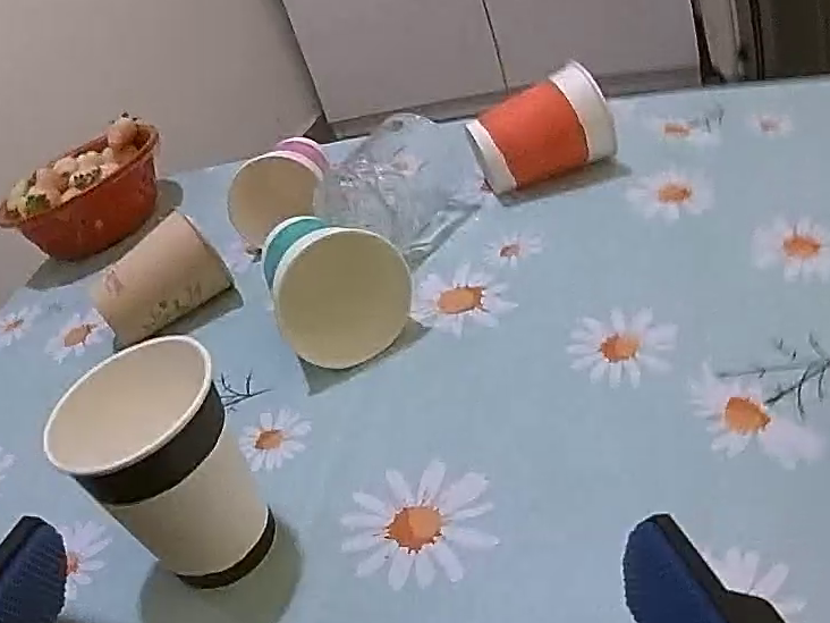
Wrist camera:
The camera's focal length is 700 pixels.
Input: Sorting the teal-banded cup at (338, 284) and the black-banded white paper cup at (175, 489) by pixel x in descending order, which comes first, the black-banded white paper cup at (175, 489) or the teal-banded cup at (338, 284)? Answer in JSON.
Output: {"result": "the teal-banded cup"}
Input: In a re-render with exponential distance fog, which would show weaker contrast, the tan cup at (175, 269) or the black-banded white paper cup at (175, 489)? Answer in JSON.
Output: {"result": "the tan cup"}
